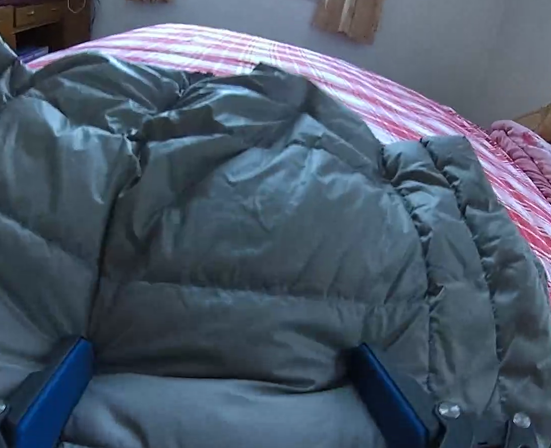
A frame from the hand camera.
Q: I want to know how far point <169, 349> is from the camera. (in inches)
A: 3.4 in
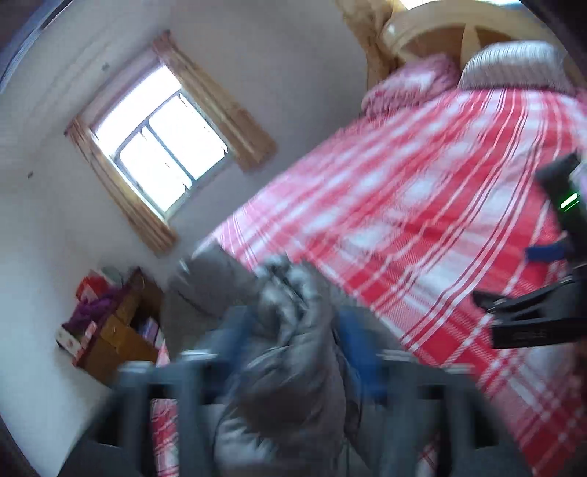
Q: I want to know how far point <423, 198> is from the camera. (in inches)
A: 13.6 in
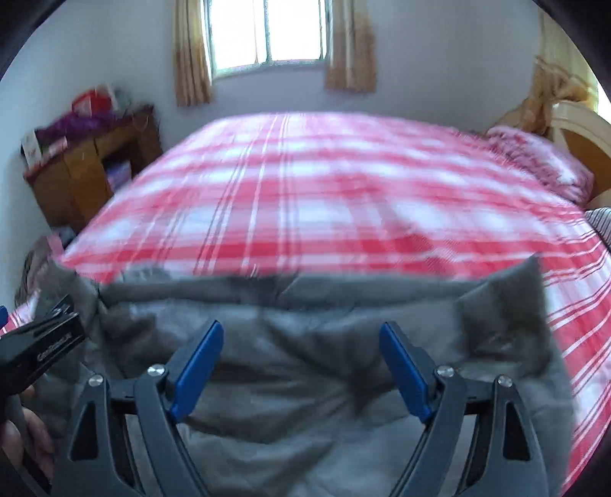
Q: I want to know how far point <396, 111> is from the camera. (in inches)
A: 58.5 in
